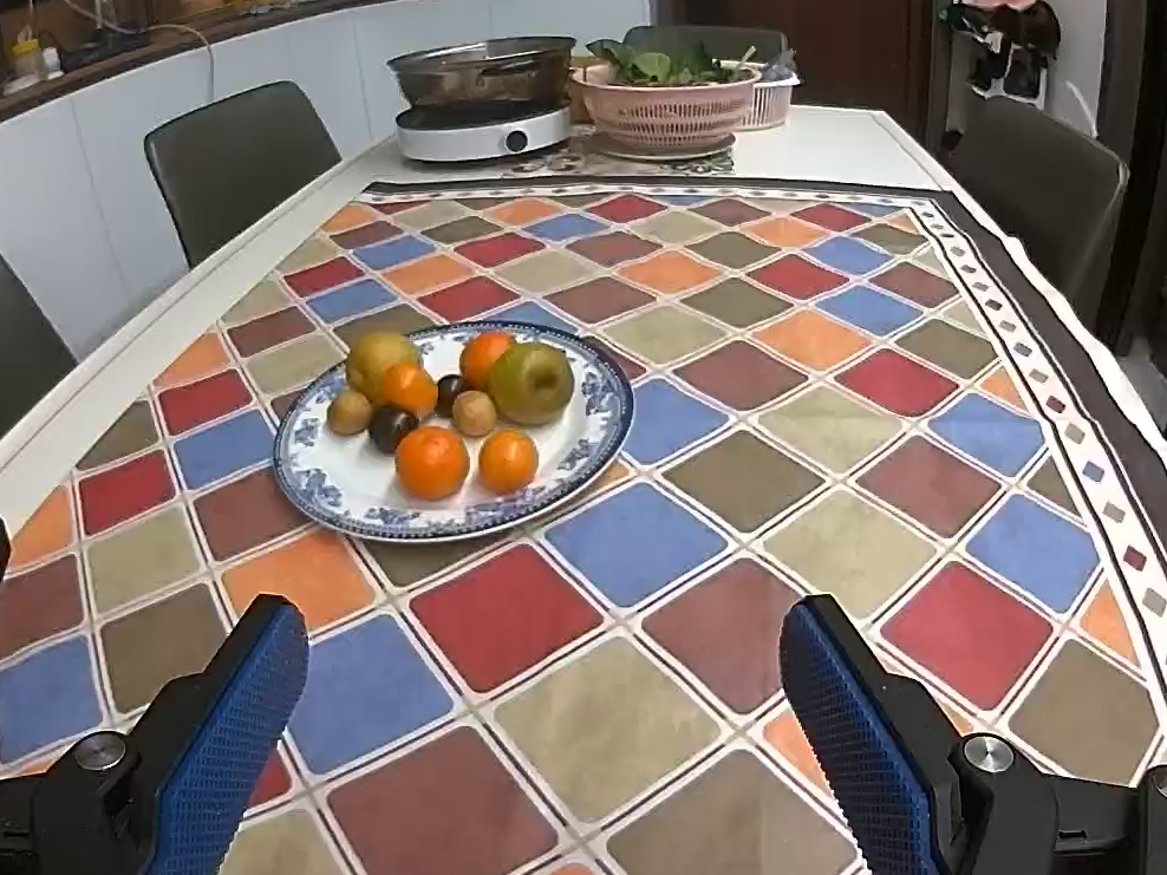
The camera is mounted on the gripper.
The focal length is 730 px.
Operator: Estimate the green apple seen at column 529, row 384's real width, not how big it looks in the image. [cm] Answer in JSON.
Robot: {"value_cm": 5.1}
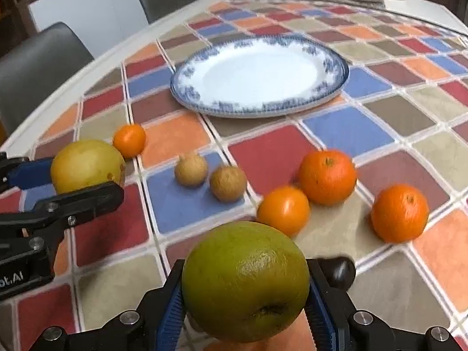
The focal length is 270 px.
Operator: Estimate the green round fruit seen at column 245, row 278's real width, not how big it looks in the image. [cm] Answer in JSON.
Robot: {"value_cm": 4.7}
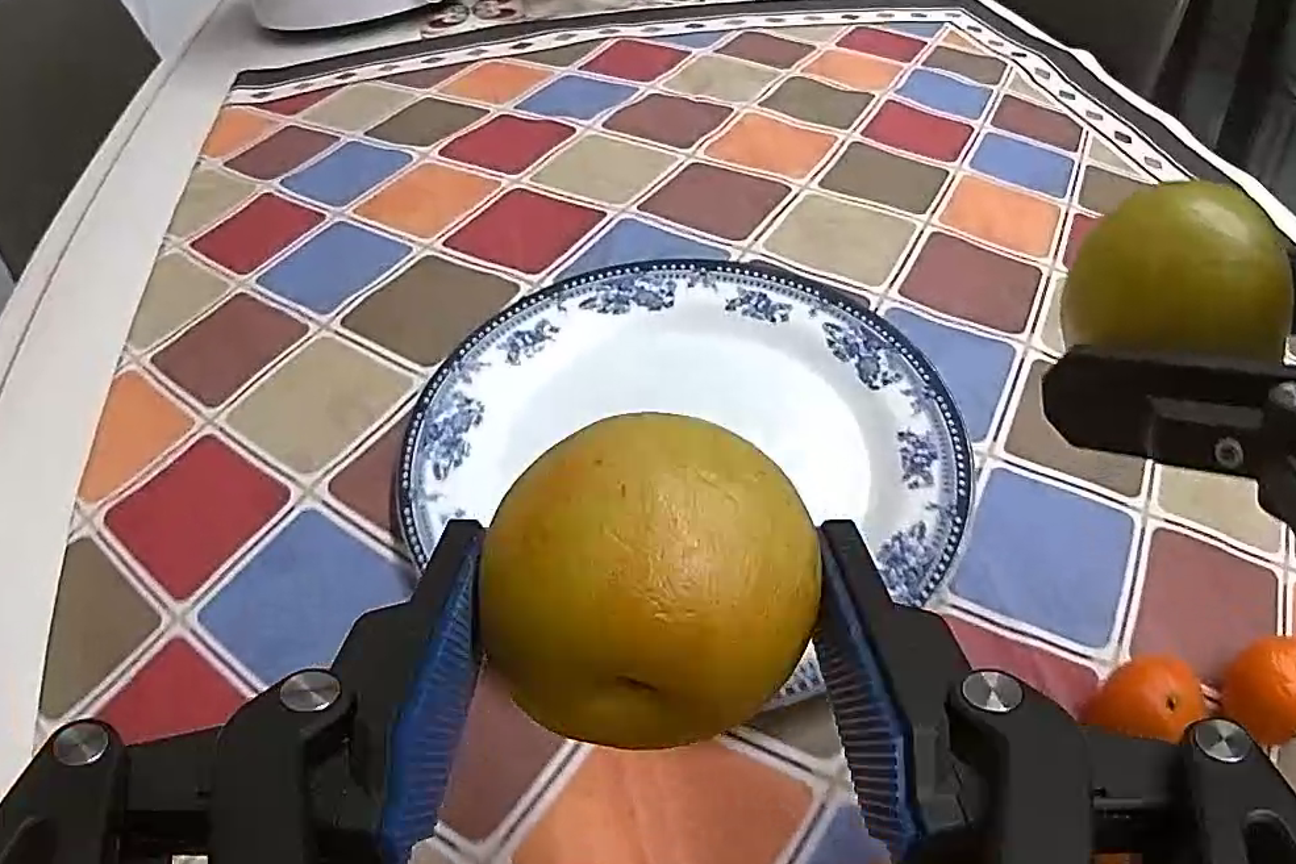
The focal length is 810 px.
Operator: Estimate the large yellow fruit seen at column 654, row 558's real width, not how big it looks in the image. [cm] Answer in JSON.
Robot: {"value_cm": 4.4}
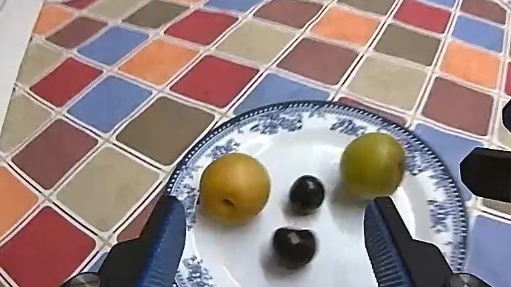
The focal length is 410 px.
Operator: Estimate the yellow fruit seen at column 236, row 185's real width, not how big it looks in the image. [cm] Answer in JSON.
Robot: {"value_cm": 4.6}
